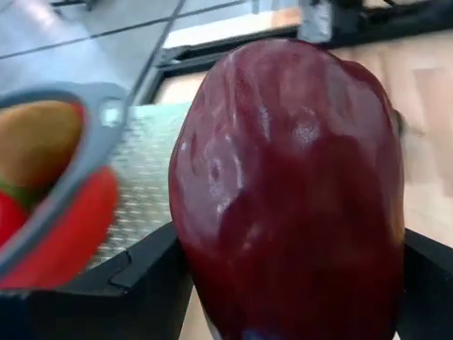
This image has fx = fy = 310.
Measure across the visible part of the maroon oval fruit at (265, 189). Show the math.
Real size ≈ 5.9 cm
Edge pixels: (169, 189), (402, 189)
Size in pixels = 402 − 169 = 233 px
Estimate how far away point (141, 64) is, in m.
2.51
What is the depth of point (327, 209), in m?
0.07
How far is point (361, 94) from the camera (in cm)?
7.0
